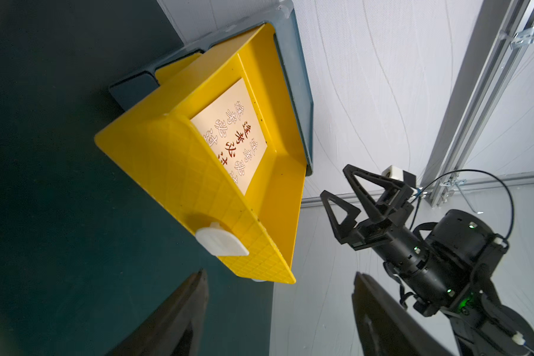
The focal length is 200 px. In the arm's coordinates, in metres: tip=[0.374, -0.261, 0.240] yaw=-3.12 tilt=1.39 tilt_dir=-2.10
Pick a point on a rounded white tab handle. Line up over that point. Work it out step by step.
Rounded white tab handle: at (221, 242)
Spot straight below the gripper: (13, 291)
Error right in the image ≈ 0.020 m
Error up in the image ≈ 0.027 m
Image right, in the arm's axes = (cos(yaw), sin(yaw)) = (cos(-3.12), sin(-3.12)) = (-1.000, -0.022)
Image up, in the arm's axes = (-sin(yaw), cos(yaw)) = (0.022, -1.000)
Move = error right × image right + error up × image up = 0.020 × (-1.000, -0.022) + 0.027 × (0.022, -1.000) = (-0.019, -0.027) m
Target = tip + move = (0.374, -0.261) + (-0.019, -0.027) = (0.355, -0.288) m
Distance to move = √((-0.019)² + (-0.027)²) = 0.033 m
Lined up before moving (within 0.02 m)? 0.033 ≥ 0.02, so no
